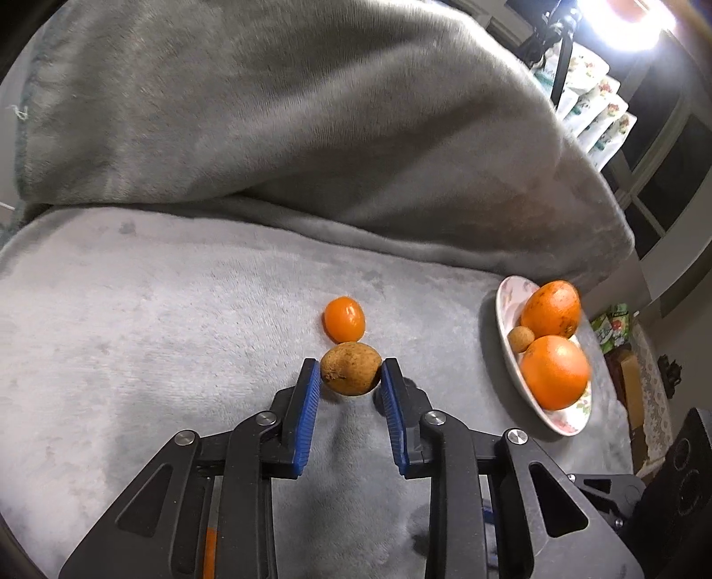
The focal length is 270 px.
- Tell me the distance from the camera to the brown fruit located at (351, 368). (in cm) No need to be exact.
- The depth is 12 cm.
- What distance is the spot at pixel (454, 475) from the camera at in cm? No need to be exact.
- 5 cm from the camera.
- In terms of depth, which comes first from the camera: the spot at pixel (579, 370) or the spot at pixel (396, 495)?
- Going with the spot at pixel (396, 495).
- Am I right that the spot at pixel (301, 270) is closer to the camera than the spot at pixel (322, 392), or not? Return a boolean.
- false
- Estimate the camera's range to the spot at pixel (462, 125). (in cm) No need to be exact.
- Somewhere near 16 cm.
- Estimate how far from the lens the spot at pixel (171, 318) is. (in cm) No need to be exact.
- The spot at pixel (171, 318) sits about 13 cm away.
